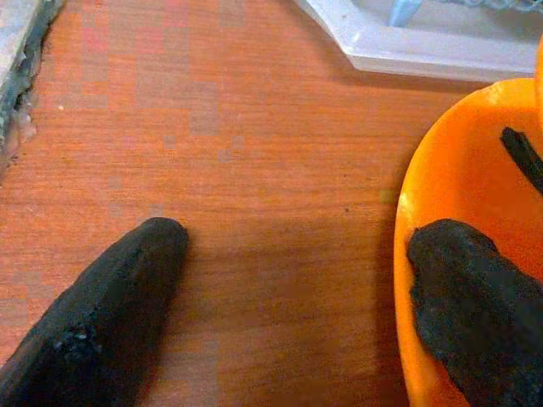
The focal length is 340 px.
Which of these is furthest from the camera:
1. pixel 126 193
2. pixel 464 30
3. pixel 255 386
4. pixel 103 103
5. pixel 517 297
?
pixel 464 30

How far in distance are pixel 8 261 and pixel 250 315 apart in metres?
0.068

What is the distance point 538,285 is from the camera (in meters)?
0.067

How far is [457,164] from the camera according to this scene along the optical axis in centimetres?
12.6

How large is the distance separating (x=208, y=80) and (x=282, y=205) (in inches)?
2.82

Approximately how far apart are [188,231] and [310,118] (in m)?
0.074

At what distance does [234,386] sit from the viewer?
0.282 ft

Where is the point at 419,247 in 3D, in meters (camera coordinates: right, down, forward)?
(0.041, 0.013, 0.093)

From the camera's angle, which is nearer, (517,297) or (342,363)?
(517,297)

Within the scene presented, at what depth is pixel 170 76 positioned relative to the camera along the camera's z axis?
5.86 inches

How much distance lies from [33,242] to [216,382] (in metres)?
0.064

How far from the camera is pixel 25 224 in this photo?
9.9 cm

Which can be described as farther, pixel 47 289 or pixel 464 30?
pixel 464 30

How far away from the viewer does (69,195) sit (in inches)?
4.20

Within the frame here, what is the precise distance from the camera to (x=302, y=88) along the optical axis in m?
0.160

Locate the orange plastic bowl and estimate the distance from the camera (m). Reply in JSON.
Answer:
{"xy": [459, 195], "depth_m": 0.119}

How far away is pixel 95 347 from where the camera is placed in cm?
5.8

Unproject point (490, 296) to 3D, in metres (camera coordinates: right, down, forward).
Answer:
(0.043, 0.019, 0.067)

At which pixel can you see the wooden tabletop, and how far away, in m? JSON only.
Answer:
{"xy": [254, 170], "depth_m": 0.125}
